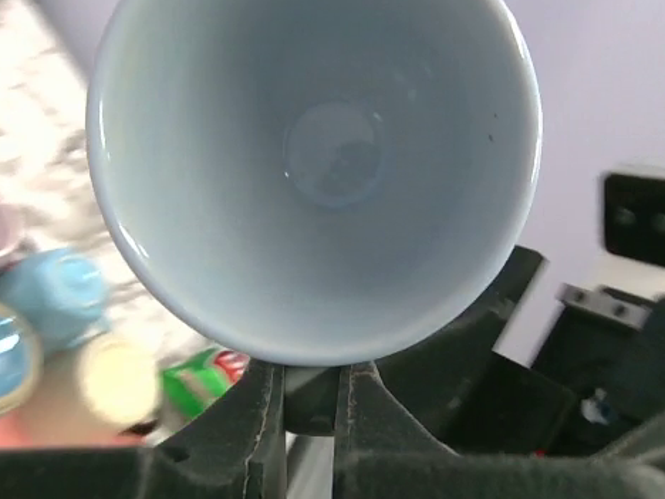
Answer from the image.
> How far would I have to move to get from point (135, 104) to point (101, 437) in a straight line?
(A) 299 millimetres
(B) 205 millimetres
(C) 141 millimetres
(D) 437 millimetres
(D)
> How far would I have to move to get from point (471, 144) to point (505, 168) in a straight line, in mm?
12 millimetres
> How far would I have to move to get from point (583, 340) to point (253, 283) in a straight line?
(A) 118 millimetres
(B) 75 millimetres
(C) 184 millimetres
(C)
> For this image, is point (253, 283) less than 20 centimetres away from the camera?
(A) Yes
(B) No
(A)
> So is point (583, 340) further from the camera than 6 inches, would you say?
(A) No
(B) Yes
(B)
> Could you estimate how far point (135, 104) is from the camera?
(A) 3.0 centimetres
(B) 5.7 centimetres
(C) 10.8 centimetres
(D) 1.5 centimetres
(C)
